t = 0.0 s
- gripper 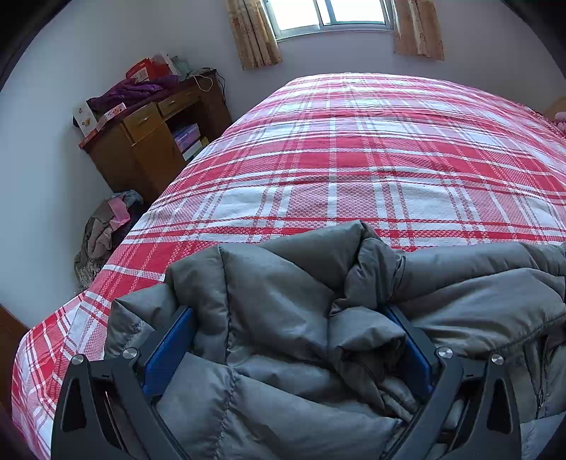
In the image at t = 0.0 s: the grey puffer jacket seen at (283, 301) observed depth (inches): 4
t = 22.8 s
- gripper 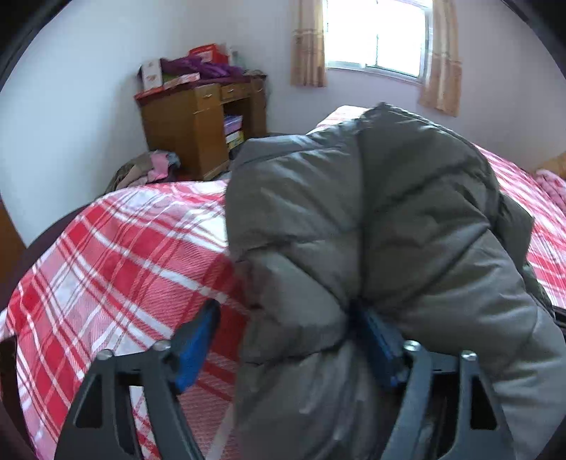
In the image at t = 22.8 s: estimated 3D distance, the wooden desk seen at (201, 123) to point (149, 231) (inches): 55
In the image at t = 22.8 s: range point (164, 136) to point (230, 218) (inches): 66
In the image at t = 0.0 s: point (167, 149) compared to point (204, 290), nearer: point (204, 290)
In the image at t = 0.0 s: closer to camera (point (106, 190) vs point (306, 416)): point (306, 416)
